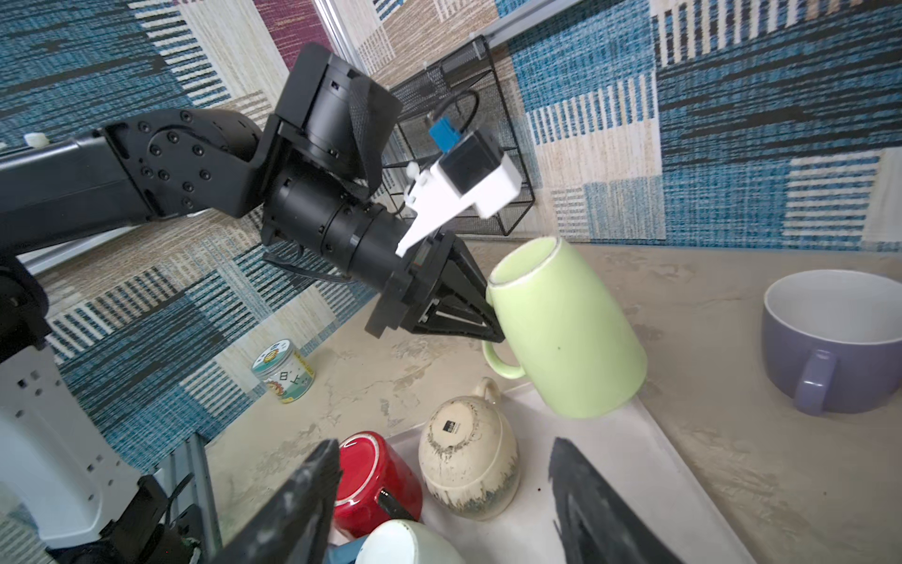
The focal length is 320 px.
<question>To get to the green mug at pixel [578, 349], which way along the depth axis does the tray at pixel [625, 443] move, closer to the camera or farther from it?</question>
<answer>Closer</answer>
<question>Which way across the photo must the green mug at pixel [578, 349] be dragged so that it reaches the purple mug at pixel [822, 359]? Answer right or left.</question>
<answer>Right</answer>
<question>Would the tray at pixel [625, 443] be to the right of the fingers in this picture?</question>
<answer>Yes</answer>
